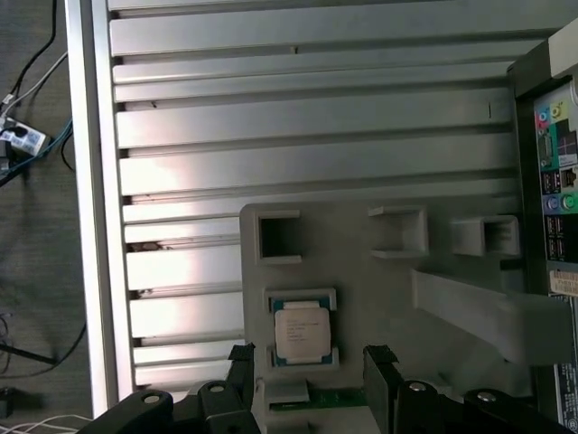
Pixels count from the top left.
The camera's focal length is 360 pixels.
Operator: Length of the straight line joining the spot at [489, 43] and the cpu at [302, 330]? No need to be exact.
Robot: 12 inches
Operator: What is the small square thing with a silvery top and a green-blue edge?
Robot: It is a computer processor chip.
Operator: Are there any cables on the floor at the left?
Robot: Yes, there are.
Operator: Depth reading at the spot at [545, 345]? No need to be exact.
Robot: 6 inches
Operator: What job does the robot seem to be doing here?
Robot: Handling computer parts
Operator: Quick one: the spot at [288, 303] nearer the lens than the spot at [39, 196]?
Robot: yes
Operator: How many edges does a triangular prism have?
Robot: A triangular prism has nine edges.
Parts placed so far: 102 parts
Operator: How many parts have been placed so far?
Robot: So far, 102 parts have been placed.
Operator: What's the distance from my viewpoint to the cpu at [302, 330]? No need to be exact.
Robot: 11 inches
